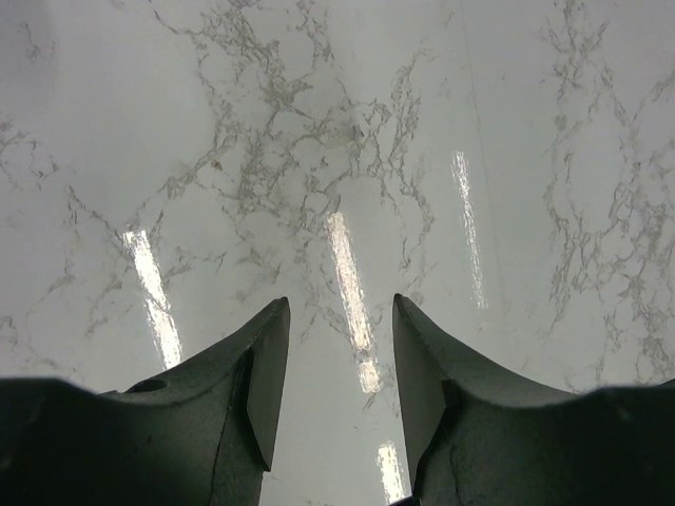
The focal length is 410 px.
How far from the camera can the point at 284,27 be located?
0.889 feet

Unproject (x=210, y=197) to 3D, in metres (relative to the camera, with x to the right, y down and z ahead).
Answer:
(-0.087, -0.037, 0.271)

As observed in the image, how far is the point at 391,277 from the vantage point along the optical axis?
317mm

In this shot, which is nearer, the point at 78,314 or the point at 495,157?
the point at 78,314

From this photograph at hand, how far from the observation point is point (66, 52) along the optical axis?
23.7cm

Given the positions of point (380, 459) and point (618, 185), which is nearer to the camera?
point (380, 459)

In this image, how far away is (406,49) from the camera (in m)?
0.298

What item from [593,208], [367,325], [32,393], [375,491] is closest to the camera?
[32,393]

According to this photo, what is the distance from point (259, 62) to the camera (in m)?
0.269

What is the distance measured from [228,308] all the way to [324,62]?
0.181 metres

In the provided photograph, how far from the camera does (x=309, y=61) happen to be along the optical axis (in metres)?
0.279

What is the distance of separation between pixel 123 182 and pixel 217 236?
65mm

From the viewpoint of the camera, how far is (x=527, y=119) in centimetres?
33.5

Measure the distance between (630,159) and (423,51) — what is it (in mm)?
225

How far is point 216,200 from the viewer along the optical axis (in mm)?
272

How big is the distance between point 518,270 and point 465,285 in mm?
53

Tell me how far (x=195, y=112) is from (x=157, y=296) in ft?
0.398

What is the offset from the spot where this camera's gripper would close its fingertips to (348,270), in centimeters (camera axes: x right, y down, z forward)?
(0.5, -0.7, 15.6)

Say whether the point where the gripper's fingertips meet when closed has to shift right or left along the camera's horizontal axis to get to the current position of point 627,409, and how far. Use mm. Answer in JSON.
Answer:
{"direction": "right", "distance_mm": 24}

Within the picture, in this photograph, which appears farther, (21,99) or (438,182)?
(438,182)

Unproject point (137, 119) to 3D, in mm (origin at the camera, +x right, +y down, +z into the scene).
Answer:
(-127, -83, 252)

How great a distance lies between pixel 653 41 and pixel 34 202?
50.1 cm

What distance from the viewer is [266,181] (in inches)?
11.02

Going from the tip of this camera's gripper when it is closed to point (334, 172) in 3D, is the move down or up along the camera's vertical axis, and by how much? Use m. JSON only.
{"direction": "up", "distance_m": 0.077}

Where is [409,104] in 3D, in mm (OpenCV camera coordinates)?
(49, -110, 304)

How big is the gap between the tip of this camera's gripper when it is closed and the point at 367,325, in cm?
17.1

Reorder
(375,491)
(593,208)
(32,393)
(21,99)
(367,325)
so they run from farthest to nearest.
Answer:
(593,208) > (375,491) > (367,325) > (21,99) > (32,393)
